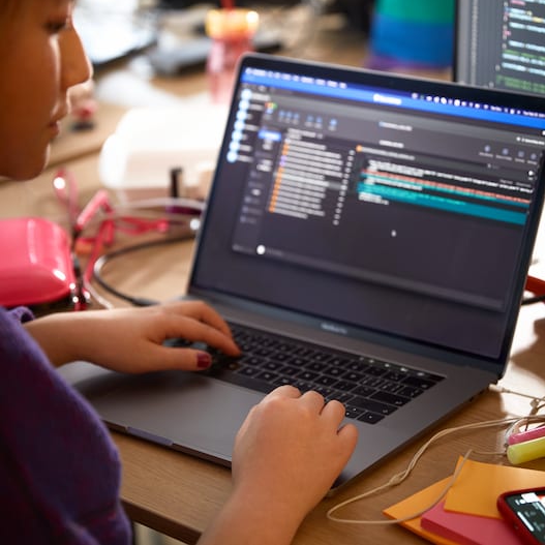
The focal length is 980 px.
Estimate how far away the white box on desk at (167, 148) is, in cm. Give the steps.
Edges: (100, 151), (219, 150)
Physical size ≈ 17.3 cm
Size in the image = sqrt((219 - 100)^2 + (151 - 150)^2) = 119 px
Distance from the camera = focal length * physical size / size in the image = 980 * 17.3 / 119 = 142.5 cm
